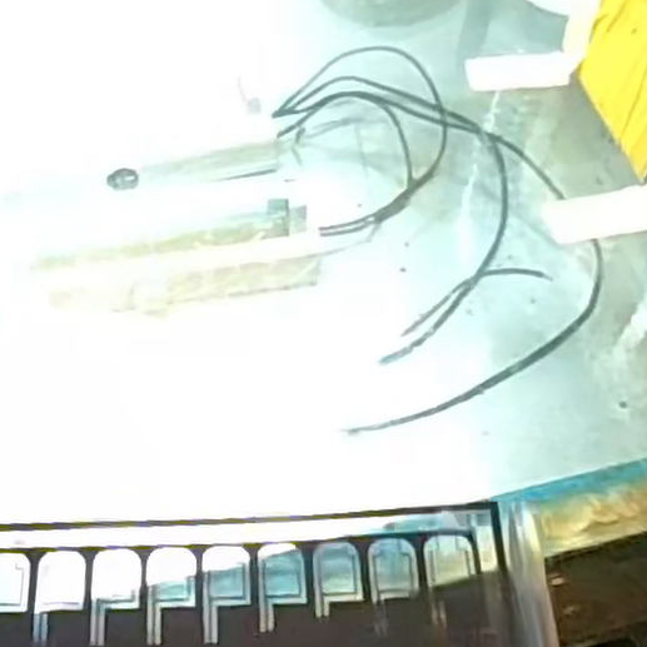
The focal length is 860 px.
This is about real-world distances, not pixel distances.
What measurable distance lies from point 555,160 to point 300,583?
0.421 meters

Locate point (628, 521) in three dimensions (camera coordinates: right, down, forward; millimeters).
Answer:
(97, 63, 288)

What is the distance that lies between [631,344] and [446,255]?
0.121 m

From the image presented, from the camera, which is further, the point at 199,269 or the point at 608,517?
the point at 199,269

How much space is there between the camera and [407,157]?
59.5 cm

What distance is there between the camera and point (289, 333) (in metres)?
0.534

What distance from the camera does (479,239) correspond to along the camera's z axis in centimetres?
56.7

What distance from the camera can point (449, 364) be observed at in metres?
0.536

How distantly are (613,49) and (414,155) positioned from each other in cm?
23.9

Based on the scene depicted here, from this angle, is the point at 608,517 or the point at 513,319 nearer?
the point at 608,517

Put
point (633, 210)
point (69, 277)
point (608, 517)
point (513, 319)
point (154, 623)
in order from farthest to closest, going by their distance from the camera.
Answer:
point (513, 319) > point (69, 277) > point (633, 210) > point (608, 517) > point (154, 623)

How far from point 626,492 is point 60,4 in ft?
2.332

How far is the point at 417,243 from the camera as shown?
0.566 metres

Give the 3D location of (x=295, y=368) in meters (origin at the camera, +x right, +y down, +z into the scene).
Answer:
(-0.018, 0.027, 0.529)

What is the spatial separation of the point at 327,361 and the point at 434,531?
27.5 centimetres

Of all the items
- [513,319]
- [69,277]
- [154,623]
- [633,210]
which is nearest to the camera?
[154,623]

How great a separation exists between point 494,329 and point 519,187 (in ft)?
0.366

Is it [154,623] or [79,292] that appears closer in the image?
[154,623]

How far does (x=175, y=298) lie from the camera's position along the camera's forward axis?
51.3 centimetres

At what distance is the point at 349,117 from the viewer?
0.628m

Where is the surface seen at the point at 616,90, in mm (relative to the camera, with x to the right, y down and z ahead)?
(120, -97, 371)

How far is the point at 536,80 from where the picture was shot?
40.4 cm

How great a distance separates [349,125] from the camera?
0.623m
